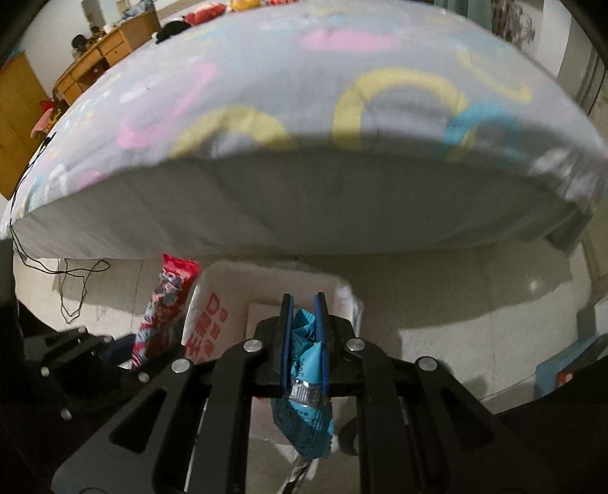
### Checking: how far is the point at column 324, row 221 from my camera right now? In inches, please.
9.7 in.

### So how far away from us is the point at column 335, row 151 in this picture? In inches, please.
5.6 in.

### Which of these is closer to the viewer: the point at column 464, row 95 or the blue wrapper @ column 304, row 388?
The blue wrapper @ column 304, row 388.

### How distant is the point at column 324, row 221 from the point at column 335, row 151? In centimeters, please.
11.1 cm.

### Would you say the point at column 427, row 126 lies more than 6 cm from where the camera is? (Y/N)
Y.

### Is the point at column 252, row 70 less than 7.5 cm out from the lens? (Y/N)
N.

